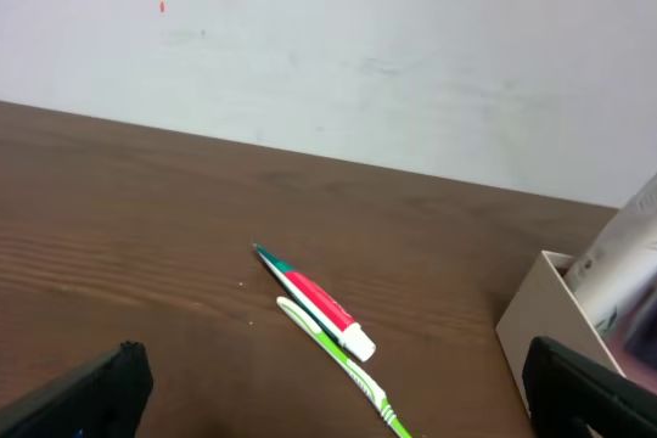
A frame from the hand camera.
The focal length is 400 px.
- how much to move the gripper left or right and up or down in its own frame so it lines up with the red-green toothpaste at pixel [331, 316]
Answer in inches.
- Move 0.1 in right and 5.3 in down.
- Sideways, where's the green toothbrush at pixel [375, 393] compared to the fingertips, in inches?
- Best guess: 1.3 in right.
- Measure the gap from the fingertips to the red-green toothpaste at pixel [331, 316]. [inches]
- It's 8.8 in.
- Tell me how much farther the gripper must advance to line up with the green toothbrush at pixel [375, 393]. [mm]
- Still 122 mm.
